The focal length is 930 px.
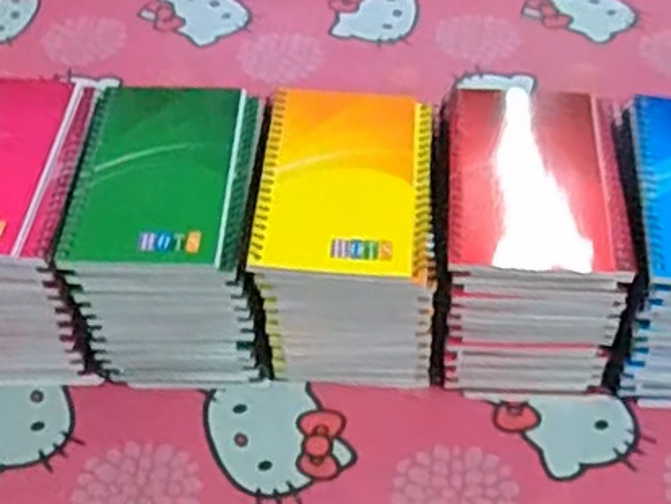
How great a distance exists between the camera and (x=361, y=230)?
470 millimetres

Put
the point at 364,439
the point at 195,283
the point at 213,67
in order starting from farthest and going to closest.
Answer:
the point at 213,67, the point at 364,439, the point at 195,283

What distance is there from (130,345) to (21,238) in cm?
8.5

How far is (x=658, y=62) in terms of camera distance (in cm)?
73.3

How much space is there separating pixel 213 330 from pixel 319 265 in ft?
0.256

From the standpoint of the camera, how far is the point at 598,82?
71.6 centimetres

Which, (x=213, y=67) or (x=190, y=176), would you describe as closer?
(x=190, y=176)

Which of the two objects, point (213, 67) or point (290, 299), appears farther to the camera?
point (213, 67)

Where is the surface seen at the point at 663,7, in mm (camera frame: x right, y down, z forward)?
(274, -204, 784)

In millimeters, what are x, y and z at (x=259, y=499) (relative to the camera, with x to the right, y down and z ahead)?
(-41, 133, 499)

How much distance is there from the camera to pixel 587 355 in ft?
1.686

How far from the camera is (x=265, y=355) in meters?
0.519

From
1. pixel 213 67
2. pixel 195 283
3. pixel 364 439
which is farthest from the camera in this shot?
pixel 213 67

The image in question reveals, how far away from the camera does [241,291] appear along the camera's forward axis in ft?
1.556

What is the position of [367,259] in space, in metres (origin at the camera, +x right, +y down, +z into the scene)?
(0.016, 0.004, 0.462)

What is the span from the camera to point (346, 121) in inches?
20.50

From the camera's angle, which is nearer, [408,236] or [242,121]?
[408,236]

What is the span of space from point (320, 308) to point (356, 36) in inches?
13.31

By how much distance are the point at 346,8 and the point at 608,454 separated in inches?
16.90

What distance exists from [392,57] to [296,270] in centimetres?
32.9

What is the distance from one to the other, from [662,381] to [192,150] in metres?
0.289

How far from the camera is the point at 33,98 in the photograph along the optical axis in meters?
0.533

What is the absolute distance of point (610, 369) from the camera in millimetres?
518
